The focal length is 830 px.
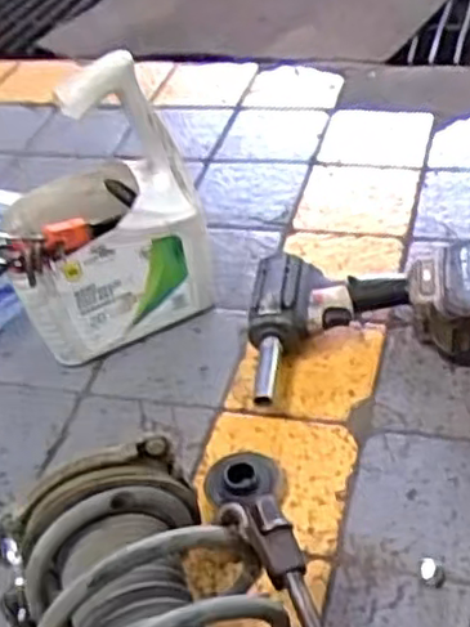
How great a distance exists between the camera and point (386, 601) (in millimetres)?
660

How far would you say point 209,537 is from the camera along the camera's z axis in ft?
1.835

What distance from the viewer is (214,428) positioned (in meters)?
0.843

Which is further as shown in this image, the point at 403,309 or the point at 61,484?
the point at 403,309

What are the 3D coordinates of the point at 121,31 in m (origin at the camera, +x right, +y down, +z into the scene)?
(-0.248, -0.617, 1.891)

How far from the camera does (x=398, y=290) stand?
2.935 ft

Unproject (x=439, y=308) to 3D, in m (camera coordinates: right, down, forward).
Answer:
(0.208, -0.005, 0.836)

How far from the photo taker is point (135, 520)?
2.014ft

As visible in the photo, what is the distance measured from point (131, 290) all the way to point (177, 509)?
0.350m

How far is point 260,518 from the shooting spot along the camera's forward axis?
587mm

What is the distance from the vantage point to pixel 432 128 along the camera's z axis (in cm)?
119.0

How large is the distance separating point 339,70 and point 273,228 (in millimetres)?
436

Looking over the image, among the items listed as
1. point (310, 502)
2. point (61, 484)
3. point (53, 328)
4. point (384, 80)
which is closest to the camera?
point (61, 484)

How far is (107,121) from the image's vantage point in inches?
51.80

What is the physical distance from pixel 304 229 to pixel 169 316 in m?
0.224

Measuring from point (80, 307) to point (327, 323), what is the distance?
0.270 metres

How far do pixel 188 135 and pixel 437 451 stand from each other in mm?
739

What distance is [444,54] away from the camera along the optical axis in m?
1.444

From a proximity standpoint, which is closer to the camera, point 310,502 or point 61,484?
point 61,484

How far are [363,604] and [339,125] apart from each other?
785 millimetres

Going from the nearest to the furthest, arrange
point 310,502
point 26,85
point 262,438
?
1. point 310,502
2. point 262,438
3. point 26,85

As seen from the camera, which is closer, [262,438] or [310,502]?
[310,502]

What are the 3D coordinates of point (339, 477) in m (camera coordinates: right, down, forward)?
(0.099, 0.154, 0.765)
